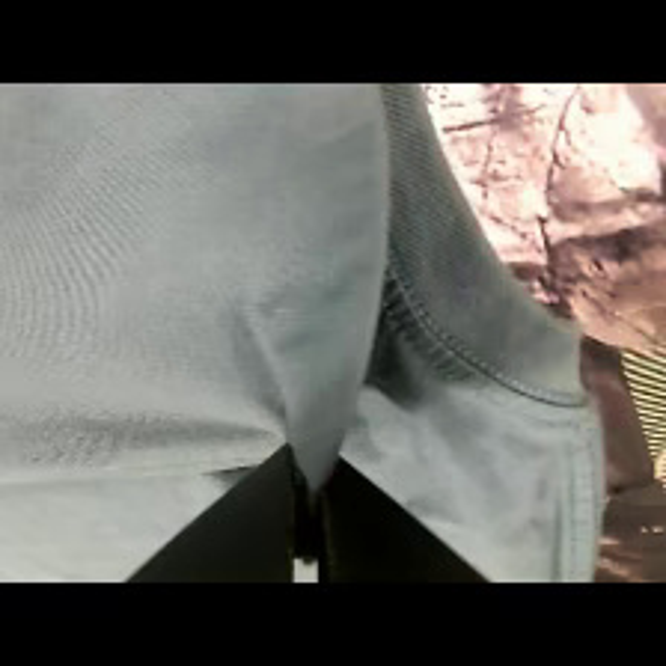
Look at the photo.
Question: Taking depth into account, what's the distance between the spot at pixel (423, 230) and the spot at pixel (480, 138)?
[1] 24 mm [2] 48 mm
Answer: 1

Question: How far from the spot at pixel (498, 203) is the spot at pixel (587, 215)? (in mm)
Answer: 21 mm

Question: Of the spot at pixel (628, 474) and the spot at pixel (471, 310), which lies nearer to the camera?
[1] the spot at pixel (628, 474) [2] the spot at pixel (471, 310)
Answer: 2

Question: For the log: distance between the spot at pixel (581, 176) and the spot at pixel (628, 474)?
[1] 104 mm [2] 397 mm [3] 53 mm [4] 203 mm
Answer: 1

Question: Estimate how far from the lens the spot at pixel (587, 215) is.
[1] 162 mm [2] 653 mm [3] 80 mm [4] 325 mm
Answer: 1

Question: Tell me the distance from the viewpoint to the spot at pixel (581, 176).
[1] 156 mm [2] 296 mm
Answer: 1

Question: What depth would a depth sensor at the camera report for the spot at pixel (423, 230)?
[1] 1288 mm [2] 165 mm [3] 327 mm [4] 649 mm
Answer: 2

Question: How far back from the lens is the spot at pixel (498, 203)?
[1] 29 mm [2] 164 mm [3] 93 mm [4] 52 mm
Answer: 2

